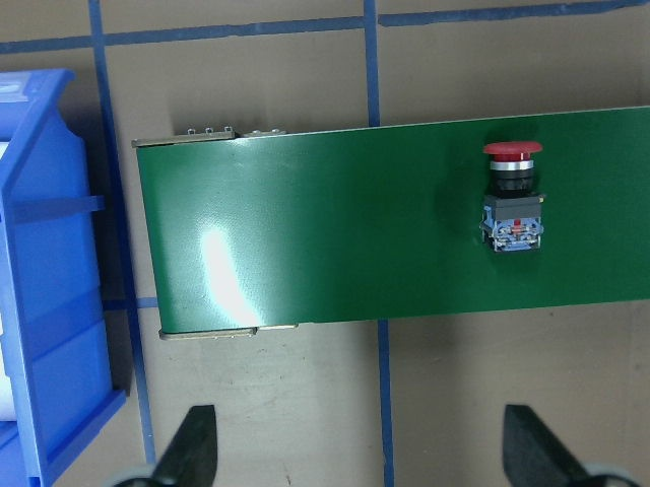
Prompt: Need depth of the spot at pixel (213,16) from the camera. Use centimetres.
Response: 41.0

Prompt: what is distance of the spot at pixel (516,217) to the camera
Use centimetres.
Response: 34.1

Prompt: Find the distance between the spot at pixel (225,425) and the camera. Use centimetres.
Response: 47.1

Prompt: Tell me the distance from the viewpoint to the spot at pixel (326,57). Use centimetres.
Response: 41.4

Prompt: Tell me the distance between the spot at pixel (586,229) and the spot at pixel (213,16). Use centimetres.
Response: 35.7

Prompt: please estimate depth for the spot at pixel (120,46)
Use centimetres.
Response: 41.5

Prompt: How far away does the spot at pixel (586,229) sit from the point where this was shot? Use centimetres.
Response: 36.7

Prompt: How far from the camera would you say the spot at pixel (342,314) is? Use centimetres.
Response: 37.8

